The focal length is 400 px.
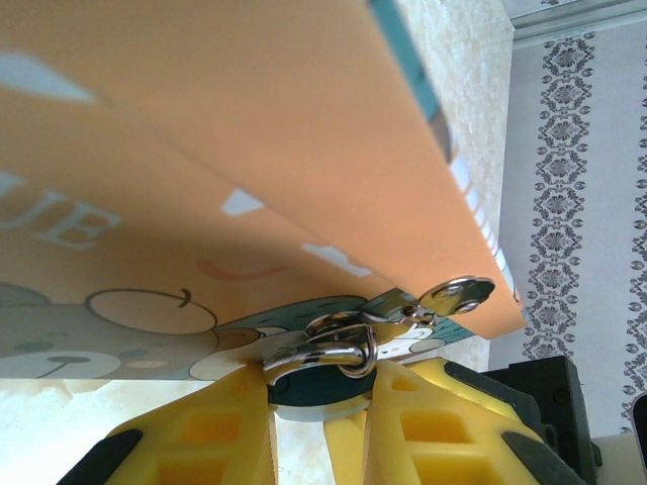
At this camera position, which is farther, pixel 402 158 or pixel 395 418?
pixel 395 418

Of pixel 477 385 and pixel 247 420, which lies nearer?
pixel 247 420

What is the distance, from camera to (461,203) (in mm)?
48

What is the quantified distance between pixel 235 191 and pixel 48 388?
13.0 cm

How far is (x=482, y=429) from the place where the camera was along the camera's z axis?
0.211ft

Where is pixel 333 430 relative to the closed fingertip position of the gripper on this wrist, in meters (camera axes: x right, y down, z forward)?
(0.004, 0.021, 0.025)

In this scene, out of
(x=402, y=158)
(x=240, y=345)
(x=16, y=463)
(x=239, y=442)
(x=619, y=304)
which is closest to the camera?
(x=402, y=158)

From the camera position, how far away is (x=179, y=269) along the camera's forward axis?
5.6 centimetres

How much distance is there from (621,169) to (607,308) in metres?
0.210

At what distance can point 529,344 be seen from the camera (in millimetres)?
641

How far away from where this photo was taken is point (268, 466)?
66mm

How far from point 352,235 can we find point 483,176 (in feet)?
1.757

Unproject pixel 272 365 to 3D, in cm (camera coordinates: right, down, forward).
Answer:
(-1.0, 2.6, 8.8)

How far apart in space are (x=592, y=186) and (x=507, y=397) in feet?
2.019

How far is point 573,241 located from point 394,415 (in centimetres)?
67.2

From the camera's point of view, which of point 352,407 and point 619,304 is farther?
point 619,304

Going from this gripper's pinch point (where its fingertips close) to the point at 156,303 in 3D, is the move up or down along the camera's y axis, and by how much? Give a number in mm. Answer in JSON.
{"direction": "up", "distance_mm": 25}

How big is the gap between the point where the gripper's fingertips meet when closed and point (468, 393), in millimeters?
60

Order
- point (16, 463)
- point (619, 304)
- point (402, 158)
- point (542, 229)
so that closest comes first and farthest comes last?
point (402, 158) → point (16, 463) → point (619, 304) → point (542, 229)

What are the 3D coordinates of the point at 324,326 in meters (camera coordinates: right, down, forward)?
(0.001, 0.016, 0.081)

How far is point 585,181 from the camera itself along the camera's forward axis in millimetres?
613

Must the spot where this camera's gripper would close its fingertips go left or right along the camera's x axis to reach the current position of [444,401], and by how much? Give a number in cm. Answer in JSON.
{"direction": "right", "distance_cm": 2.3}

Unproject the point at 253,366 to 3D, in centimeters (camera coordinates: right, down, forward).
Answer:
(-1.5, 2.8, 9.1)

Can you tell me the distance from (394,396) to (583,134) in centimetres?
70.8

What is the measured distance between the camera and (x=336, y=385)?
8.9cm

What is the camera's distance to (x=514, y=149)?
67.5 cm

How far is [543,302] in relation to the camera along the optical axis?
0.634 metres
